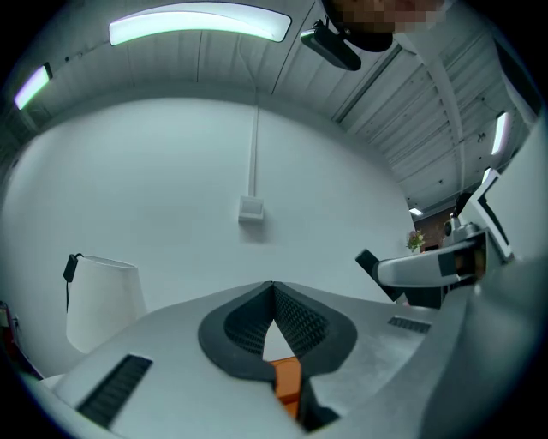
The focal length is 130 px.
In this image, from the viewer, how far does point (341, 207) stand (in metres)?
0.698

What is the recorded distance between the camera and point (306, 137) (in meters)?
0.851

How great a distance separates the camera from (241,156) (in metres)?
0.580

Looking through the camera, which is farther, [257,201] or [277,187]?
[277,187]

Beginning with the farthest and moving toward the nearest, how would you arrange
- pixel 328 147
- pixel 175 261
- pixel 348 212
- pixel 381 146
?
pixel 381 146
pixel 328 147
pixel 348 212
pixel 175 261

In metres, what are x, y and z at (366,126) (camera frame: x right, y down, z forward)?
(1.205, -1.232, 1.307)

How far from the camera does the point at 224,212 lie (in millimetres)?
464

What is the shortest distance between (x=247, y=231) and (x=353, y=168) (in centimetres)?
98.7

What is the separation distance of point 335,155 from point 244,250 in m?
0.948

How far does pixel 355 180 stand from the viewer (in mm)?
879

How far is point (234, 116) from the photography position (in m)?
0.682

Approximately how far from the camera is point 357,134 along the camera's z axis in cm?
141.0

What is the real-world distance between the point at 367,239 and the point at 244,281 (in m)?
0.737

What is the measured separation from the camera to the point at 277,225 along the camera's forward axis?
52.3 cm

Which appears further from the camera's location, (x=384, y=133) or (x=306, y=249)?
(x=384, y=133)

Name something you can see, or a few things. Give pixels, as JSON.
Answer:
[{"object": "orange box", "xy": [288, 382]}]

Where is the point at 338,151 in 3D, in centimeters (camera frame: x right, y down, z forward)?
(52.5, -56.2, 95.1)

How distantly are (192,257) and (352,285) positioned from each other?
2.310 feet
